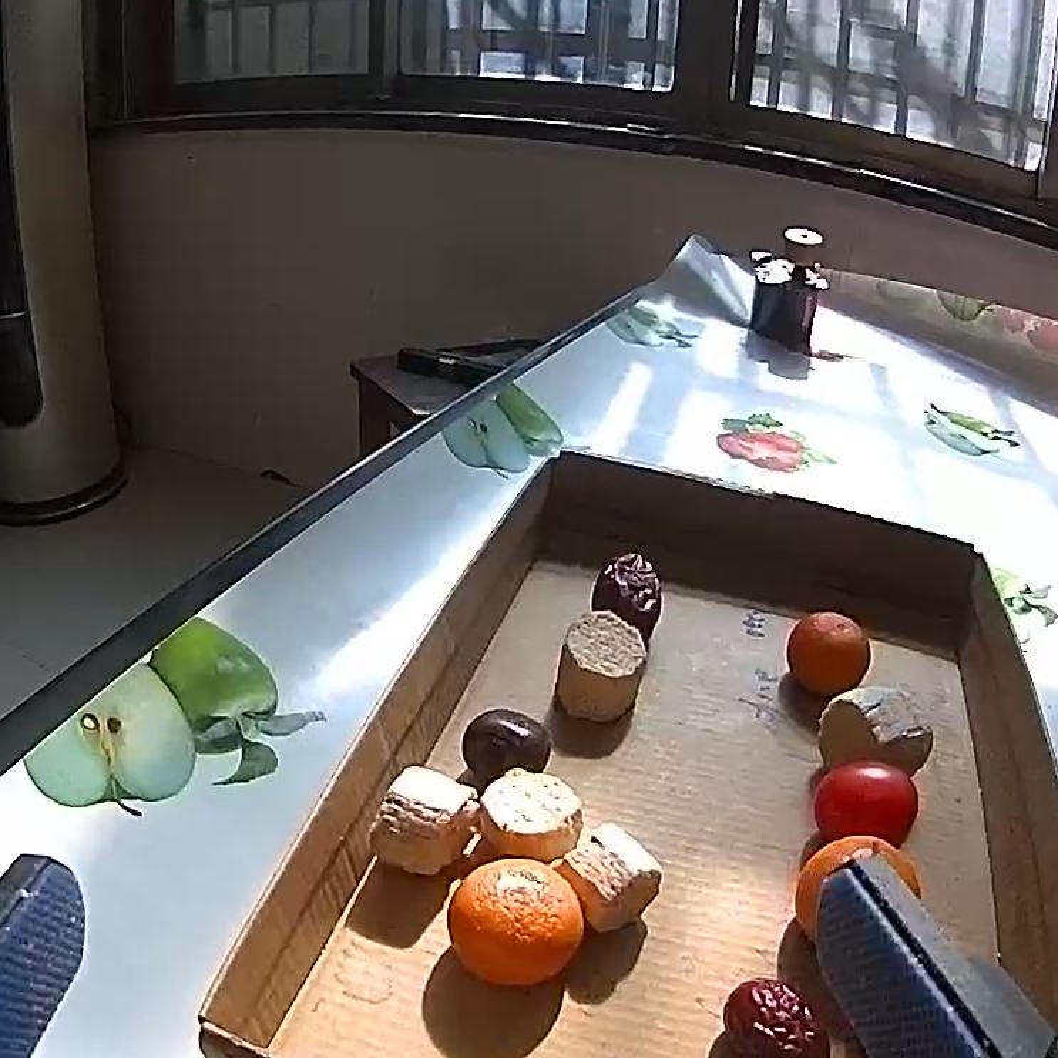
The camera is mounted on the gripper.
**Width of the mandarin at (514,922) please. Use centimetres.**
3.2 centimetres

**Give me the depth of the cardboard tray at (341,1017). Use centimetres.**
19.6 centimetres

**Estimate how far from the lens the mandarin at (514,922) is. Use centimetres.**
19.3 centimetres

